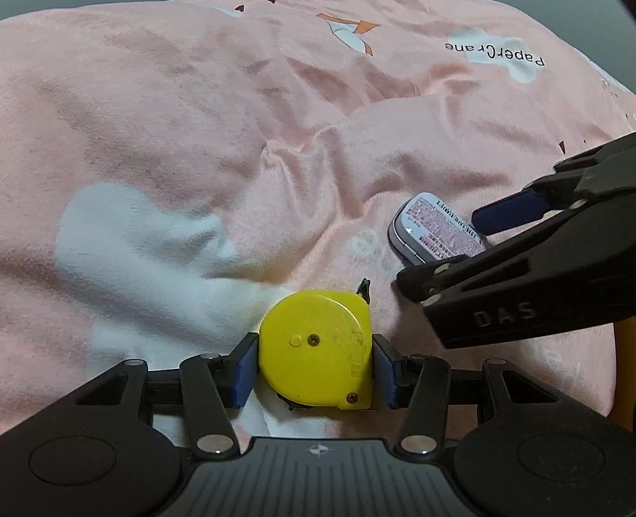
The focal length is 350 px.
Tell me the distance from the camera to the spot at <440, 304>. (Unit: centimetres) 10.6 cm.
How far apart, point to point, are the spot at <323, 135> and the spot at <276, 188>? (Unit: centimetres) 6.0 cm.
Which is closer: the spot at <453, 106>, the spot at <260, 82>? The spot at <260, 82>.
